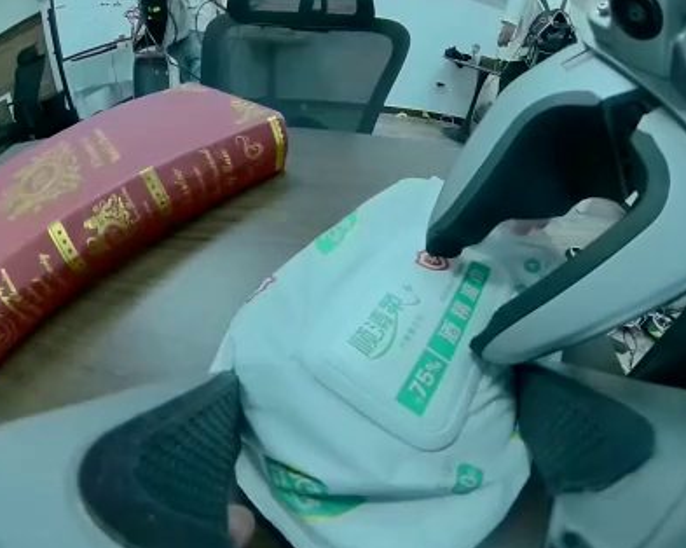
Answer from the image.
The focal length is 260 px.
Input: Tell me the distance from the camera to the pack at pixel (388, 342). Measure in meters. Leave out the unit.
Output: 0.094
Input: Tell me how far it is between point (372, 431) and the pack at pixel (388, 342). Measure in meters. Leave out the unit.
Output: 0.031
Input: Tell me the distance from the viewpoint to point (294, 164). Measure in meters. Leave out the unit.
Output: 0.231
Input: Which is farther out, point (353, 13) or point (224, 135)?
Output: point (353, 13)
Input: How far away does point (384, 458) sit from the point where this was shot? Measure in meters. Leave out the unit.
Output: 0.073
Input: Point (514, 477) — depth? Measure in meters. Leave out the unit.
Output: 0.064
